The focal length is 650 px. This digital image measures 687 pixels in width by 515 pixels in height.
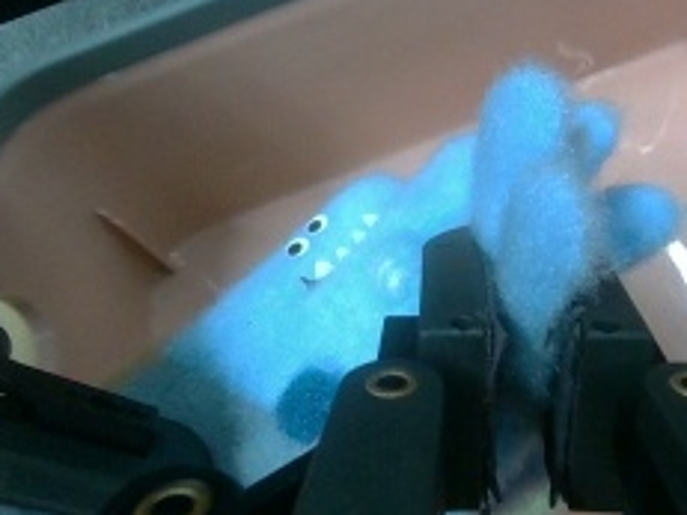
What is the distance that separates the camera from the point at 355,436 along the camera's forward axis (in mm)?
64

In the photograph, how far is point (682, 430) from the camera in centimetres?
5.9

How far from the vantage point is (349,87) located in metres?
0.215

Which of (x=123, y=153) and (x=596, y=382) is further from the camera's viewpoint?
(x=123, y=153)

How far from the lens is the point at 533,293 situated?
0.082 m

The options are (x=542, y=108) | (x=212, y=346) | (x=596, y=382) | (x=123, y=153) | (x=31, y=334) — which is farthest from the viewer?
(x=123, y=153)

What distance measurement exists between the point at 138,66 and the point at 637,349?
166 millimetres

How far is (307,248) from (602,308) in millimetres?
60

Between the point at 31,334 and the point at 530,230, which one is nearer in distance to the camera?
the point at 530,230

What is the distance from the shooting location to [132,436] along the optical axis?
0.311 feet

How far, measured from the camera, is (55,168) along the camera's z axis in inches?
8.09

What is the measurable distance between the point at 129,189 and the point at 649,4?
189 mm

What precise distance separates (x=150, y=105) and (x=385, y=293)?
5.09 inches

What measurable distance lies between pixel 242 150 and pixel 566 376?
0.555 feet

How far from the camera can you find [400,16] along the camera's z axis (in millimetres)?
197

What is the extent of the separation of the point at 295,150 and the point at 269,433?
5.73 inches

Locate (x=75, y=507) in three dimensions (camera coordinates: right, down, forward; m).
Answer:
(-0.032, 0.031, 0.085)

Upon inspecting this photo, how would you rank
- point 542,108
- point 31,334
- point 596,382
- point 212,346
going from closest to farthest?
point 596,382 < point 542,108 < point 212,346 < point 31,334

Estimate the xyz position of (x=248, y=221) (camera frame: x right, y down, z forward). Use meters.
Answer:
(-0.034, -0.013, 0.251)

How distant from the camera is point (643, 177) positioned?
21.3cm

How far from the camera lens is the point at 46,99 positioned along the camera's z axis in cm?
19.5

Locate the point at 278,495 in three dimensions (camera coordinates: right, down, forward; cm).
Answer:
(-0.6, 2.3, 6.4)

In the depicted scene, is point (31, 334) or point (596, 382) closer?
point (596, 382)
